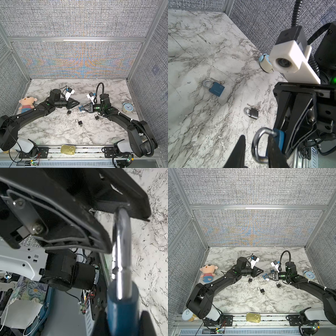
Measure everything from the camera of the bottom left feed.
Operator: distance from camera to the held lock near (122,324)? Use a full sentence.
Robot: The range from the camera to the held lock near (122,324) is 3.0 in.
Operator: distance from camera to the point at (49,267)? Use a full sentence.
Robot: The range from the camera to the point at (49,267) is 18.9 in.
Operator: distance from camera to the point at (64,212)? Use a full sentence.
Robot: The range from the camera to the point at (64,212) is 3.9 in.
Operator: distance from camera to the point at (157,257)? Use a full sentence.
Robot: The range from the camera to the point at (157,257) is 13.4 in.
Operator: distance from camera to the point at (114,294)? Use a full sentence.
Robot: The range from the camera to the point at (114,294) is 3.1 in.
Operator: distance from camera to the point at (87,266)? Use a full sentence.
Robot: The range from the camera to the point at (87,266) is 20.8 in.
